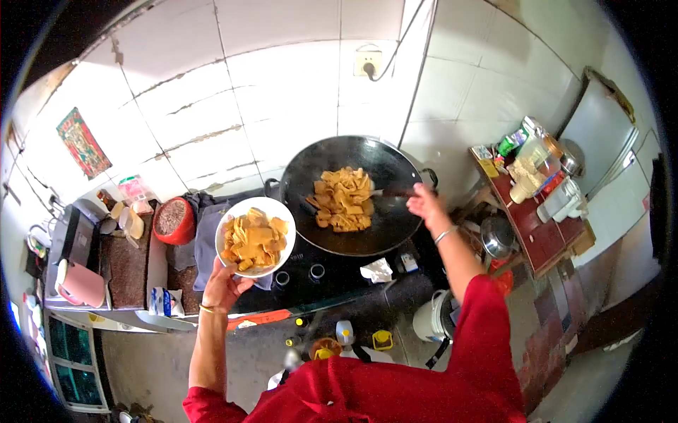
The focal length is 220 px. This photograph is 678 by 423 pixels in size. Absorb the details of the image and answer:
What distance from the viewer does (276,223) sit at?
0.48 meters

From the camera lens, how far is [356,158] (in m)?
0.74

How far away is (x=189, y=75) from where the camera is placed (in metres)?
0.43

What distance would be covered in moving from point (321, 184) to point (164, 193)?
2.383 feet

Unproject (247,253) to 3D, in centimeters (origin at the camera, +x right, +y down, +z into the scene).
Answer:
(-17.5, 9.2, 42.9)

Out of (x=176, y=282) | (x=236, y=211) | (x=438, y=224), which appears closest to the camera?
(x=438, y=224)

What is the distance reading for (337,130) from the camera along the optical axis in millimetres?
800

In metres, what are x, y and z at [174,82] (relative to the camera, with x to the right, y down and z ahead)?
(-0.443, -0.357, 0.421)

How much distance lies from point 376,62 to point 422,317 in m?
1.31

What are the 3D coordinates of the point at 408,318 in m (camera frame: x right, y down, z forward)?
(0.454, 0.647, 1.127)

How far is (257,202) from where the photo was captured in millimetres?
506

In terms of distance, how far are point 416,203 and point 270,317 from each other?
39.89 inches

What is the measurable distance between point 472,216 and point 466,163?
641mm

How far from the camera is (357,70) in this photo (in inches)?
23.28

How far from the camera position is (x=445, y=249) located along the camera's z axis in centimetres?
40.2

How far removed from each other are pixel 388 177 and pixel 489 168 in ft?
1.76

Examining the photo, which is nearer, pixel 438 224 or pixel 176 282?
pixel 438 224

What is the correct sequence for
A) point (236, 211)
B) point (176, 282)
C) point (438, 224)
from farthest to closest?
1. point (176, 282)
2. point (236, 211)
3. point (438, 224)

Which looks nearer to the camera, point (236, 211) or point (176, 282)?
point (236, 211)

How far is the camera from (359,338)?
112.8 cm

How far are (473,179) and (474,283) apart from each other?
1.11m

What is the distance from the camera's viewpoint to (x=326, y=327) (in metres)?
1.13
